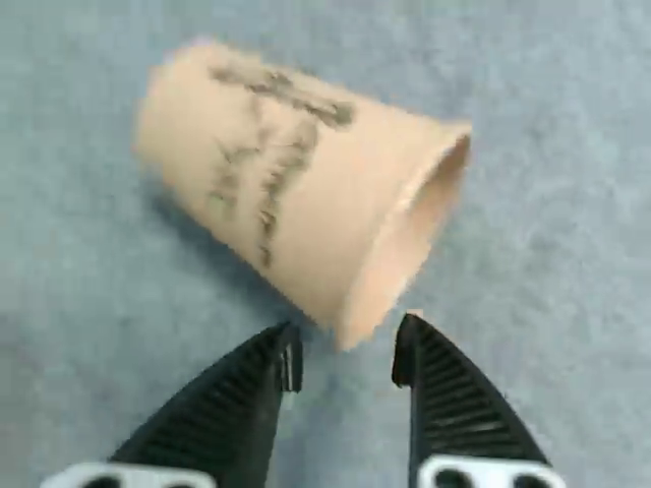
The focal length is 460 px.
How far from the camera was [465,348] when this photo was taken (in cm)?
16.8

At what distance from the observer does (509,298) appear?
0.167 metres

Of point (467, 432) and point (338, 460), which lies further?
point (338, 460)

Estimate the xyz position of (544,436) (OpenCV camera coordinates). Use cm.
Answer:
(7.2, 6.7, 16.1)

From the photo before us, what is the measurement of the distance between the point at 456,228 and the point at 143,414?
0.147 meters

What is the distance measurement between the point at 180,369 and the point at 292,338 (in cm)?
8.7

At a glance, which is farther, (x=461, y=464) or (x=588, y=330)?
(x=588, y=330)

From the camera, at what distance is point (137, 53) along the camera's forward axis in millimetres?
200

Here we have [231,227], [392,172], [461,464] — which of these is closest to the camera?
[461,464]

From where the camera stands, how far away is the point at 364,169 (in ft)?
0.373

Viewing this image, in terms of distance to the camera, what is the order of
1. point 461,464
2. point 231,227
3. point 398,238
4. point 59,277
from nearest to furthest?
point 461,464 → point 231,227 → point 398,238 → point 59,277

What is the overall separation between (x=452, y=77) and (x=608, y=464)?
0.486 ft

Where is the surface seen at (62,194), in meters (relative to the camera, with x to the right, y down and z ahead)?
(-0.121, -0.022, 0.203)

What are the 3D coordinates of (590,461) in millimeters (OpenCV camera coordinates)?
(87, 74, 157)

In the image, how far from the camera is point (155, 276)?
0.192m

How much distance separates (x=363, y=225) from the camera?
0.110 m

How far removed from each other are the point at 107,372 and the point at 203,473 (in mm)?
139

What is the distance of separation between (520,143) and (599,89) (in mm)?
33

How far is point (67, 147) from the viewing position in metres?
0.204

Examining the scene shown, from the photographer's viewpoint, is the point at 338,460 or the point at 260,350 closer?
the point at 260,350

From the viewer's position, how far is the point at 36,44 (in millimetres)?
211

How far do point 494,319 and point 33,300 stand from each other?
194 millimetres

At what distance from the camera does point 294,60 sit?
187 mm
